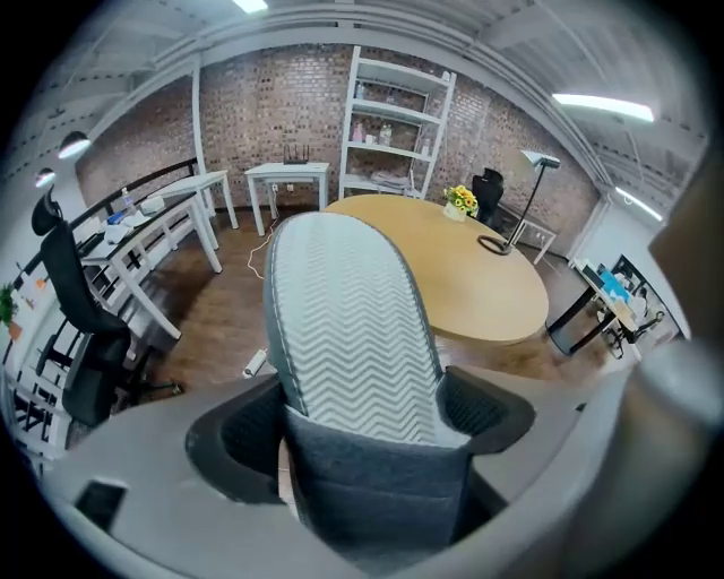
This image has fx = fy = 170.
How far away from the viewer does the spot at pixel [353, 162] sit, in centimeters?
238.7

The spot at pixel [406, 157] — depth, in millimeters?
2366

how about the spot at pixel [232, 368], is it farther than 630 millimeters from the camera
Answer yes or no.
Yes.

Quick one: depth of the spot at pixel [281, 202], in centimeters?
271.7

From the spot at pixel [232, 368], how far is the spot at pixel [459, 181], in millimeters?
4085

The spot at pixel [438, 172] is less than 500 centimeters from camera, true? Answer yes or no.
Yes.

